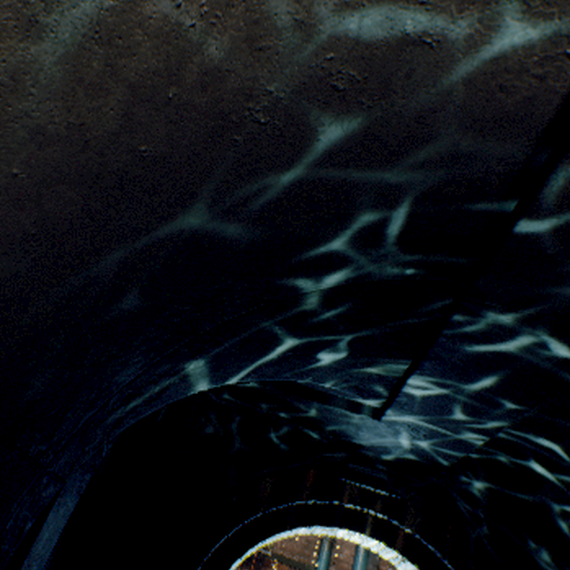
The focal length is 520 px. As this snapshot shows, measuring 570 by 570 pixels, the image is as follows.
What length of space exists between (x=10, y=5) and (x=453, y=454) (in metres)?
4.88

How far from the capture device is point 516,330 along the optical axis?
10.1ft

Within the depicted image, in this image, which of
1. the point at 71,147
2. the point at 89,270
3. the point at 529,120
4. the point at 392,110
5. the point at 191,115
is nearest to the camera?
the point at 71,147

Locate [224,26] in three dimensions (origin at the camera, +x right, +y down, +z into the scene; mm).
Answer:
(-176, -700, 1439)

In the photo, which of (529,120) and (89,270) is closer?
(89,270)

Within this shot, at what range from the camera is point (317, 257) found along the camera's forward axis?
104 inches

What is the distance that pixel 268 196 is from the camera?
6.98ft

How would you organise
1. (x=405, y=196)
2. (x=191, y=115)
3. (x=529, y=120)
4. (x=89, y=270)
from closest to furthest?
1. (x=191, y=115)
2. (x=89, y=270)
3. (x=529, y=120)
4. (x=405, y=196)

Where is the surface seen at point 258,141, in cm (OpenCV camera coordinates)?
(-11, -50, 185)

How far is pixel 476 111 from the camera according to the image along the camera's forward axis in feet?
6.76

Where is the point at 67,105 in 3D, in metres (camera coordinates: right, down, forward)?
(-0.57, -0.46, 1.30)

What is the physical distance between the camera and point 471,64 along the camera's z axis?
1.88 meters

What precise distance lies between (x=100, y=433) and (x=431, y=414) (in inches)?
106

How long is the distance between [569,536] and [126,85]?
5.25 m

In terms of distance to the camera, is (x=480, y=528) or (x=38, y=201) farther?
(x=480, y=528)

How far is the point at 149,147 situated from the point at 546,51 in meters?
1.33

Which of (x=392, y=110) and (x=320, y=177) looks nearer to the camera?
(x=392, y=110)

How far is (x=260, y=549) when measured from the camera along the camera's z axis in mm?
18606

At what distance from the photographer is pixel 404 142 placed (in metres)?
2.13

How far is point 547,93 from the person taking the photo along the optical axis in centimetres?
201

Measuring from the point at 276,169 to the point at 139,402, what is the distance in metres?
1.57

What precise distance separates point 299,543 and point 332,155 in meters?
20.7

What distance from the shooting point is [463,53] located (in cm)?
184
